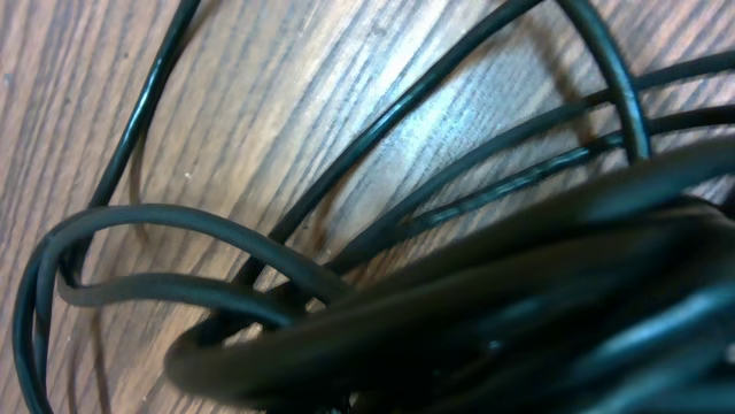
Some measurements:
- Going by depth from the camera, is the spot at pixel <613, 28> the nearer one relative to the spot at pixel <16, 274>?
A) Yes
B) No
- A
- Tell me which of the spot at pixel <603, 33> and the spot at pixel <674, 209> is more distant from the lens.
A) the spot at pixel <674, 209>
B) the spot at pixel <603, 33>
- B
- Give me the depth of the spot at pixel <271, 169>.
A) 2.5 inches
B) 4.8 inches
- B
